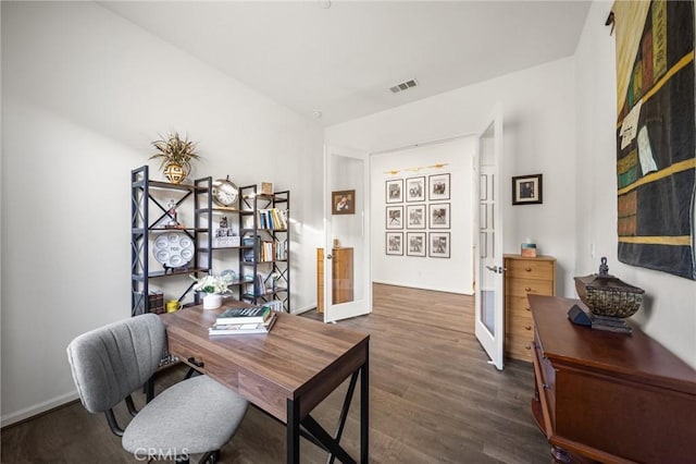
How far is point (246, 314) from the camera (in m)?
1.427
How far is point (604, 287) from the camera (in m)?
1.069
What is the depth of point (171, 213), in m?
2.350
